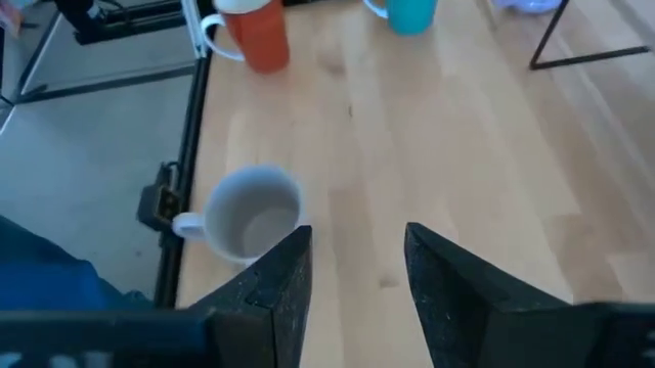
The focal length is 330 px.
Input: What's the remaining forward stroke to the grey mug @ x=252, y=214? Tell me briefly.
Output: The grey mug @ x=252, y=214: 266 mm.
Input: how much left or right till im lined up with the grey mug @ x=252, y=214
Tell me briefly.
Output: 102 mm to the left, approximately.
